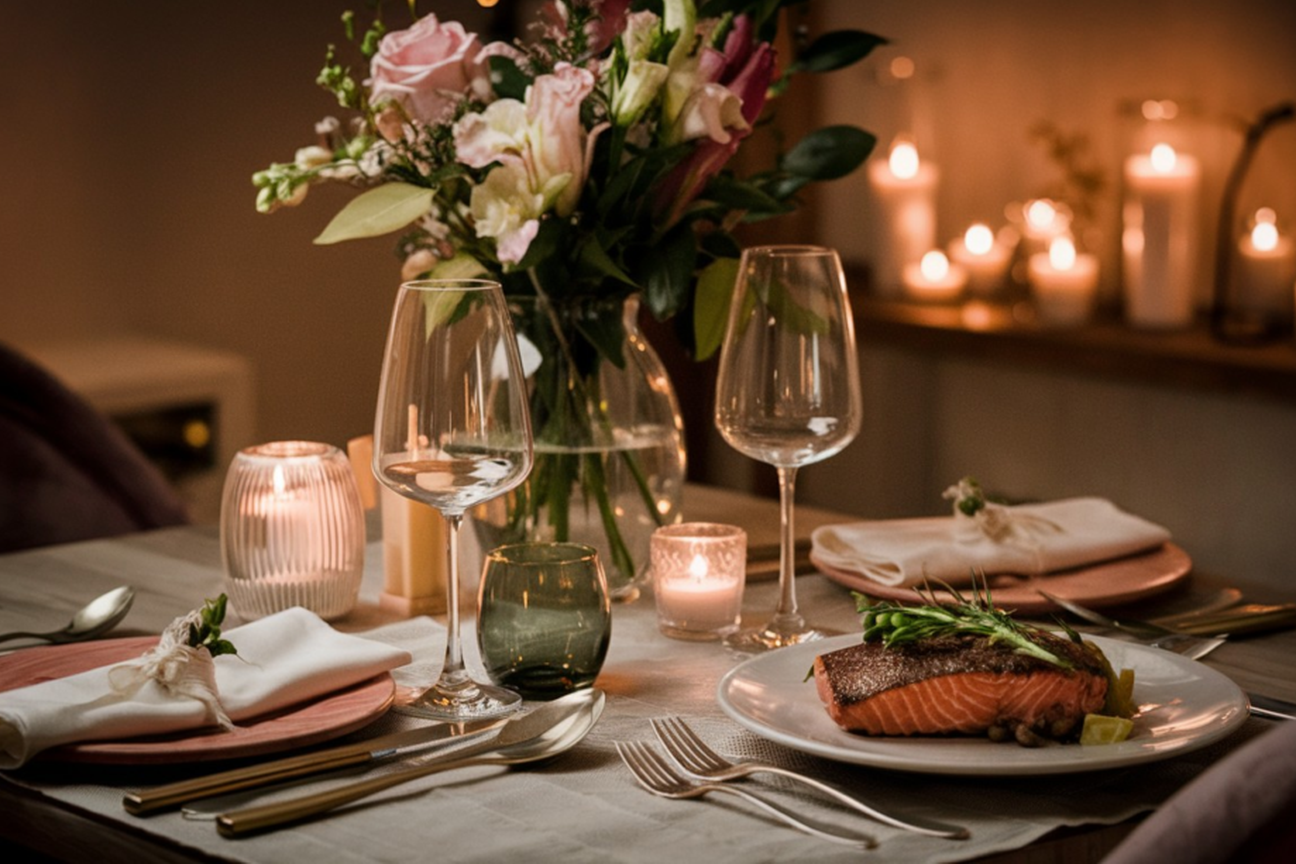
farther from camera: the folded white napkin located at (985, 553) or the silver spoon located at (501, 749)?
Options: the silver spoon | the folded white napkin
=> the folded white napkin
If you measured the folded white napkin located at (985, 553) with a tape, what would you get along its longest side?
Options: 50 mm | 211 mm | 102 mm | 24 mm
=> 211 mm
In the real world, how long is the wine glass located at (453, 440)?
Options: 213 mm | 431 mm
=> 213 mm
